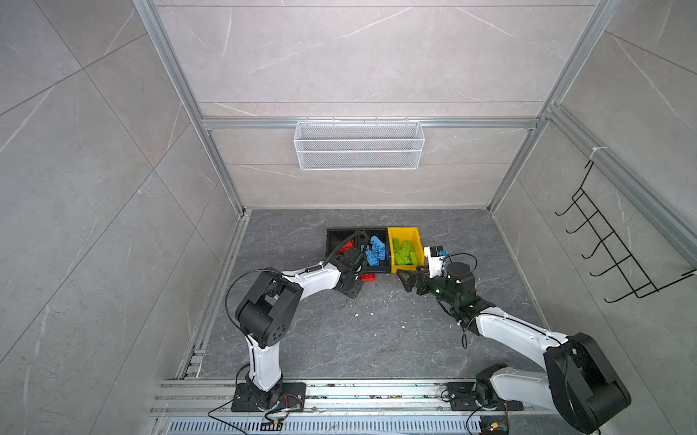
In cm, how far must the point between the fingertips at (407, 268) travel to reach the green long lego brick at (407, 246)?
20.9
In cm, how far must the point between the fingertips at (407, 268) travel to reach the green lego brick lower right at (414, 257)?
17.2
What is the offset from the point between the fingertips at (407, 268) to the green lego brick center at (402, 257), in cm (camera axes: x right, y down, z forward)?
1.6, -1.8, 17.5
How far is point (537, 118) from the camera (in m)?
0.933
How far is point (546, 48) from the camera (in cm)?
78.4
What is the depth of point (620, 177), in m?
0.646
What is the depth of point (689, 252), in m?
0.514
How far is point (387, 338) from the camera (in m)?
0.858
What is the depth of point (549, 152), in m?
0.931
